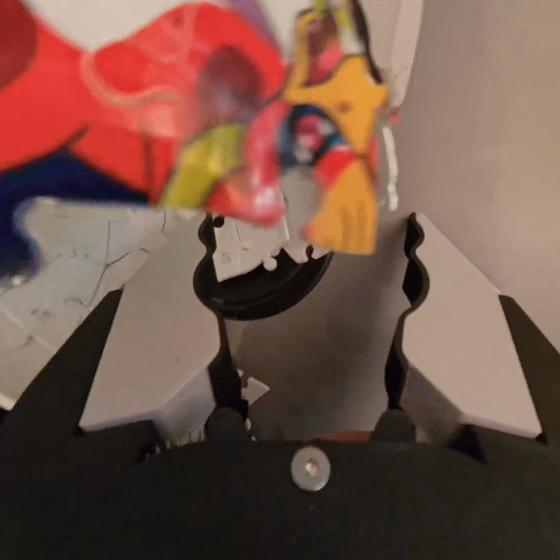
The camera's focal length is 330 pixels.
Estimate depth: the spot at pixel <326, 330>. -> 15.5 cm
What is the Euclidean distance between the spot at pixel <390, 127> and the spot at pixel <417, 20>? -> 7.2 cm
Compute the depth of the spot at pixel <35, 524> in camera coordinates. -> 5.5 cm
